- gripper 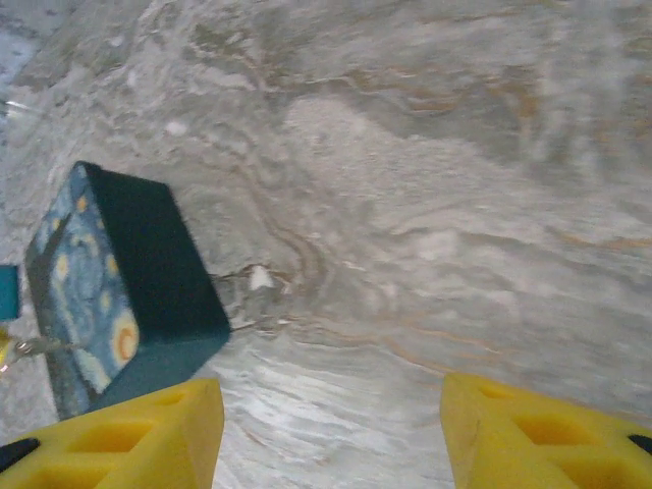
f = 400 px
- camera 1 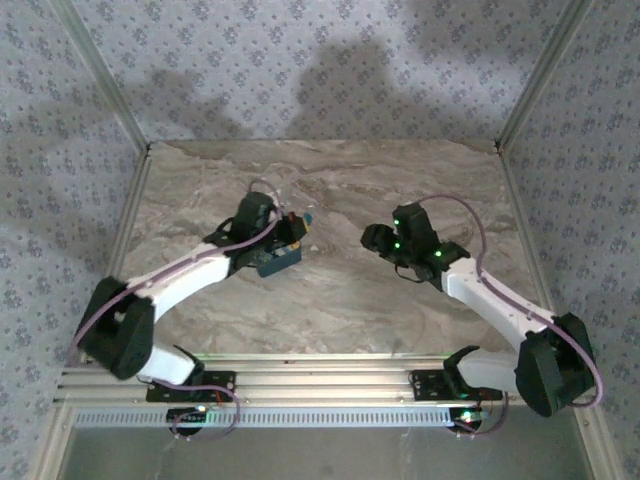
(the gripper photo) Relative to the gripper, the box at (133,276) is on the left.
